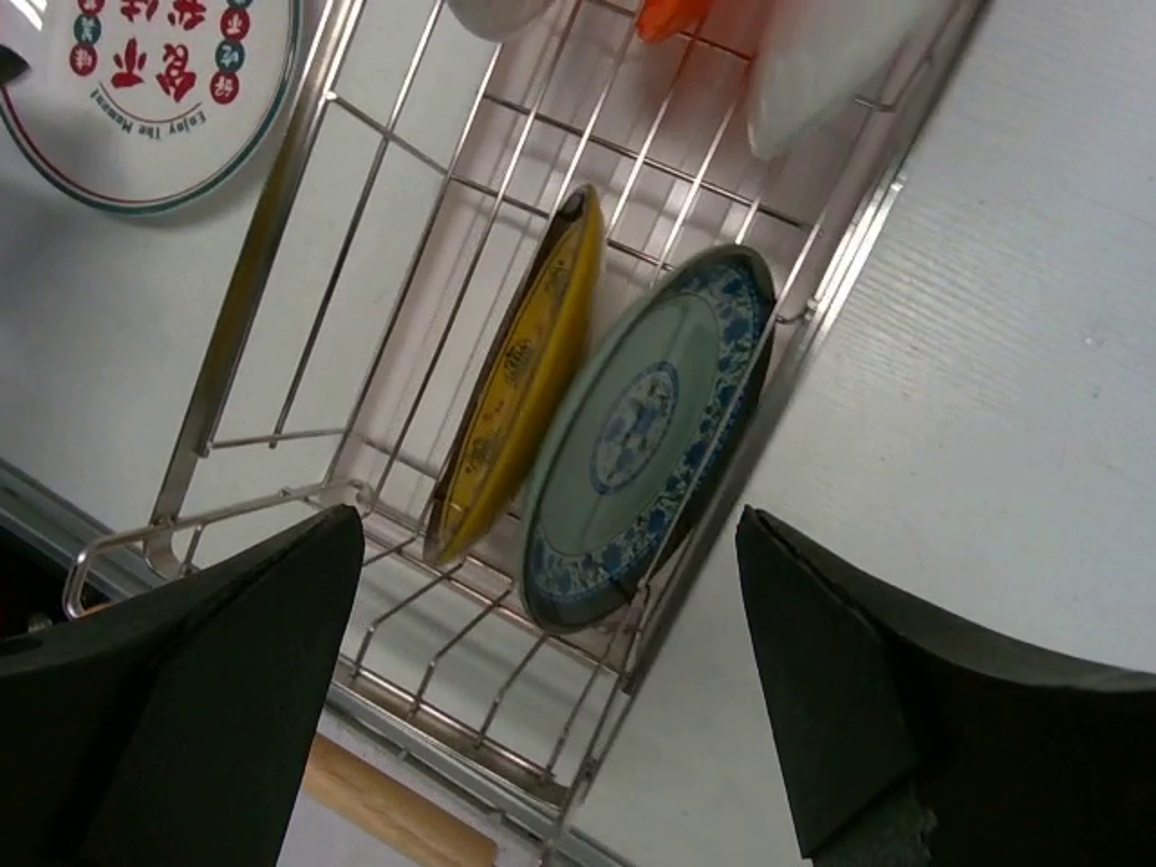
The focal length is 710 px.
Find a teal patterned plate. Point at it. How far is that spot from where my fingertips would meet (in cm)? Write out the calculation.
Where the fingertips would meet: at (548, 523), depth ≈ 14.9 cm
Teal patterned plate: at (636, 425), depth ≈ 25.2 cm
Ahead = object depth - fingertip depth = 25.2 - 14.9 = 10.3 cm
Right of the fingertips ≈ 2.7 cm
Down from the fingertips ≈ -2.3 cm
Distance = sqrt(ahead^2 + right^2 + down^2) = sqrt(10.3^2 + 2.7^2 + (-2.3)^2) = 10.9 cm
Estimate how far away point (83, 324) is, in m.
0.420
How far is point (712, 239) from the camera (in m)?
0.324
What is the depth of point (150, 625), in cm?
8.2
